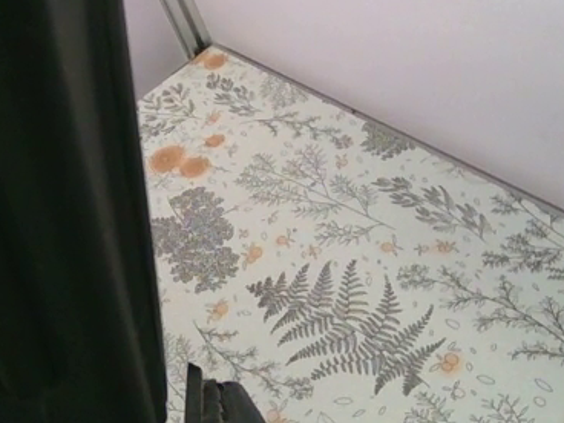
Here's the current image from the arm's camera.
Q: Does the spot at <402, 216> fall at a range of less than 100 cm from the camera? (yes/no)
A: Yes.
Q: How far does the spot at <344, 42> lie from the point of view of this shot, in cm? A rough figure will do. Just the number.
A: 60
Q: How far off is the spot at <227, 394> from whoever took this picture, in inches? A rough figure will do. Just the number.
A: 3
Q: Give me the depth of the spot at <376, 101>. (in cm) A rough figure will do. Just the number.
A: 63
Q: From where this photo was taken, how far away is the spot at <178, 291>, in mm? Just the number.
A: 569
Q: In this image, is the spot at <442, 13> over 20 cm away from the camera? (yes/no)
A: Yes.
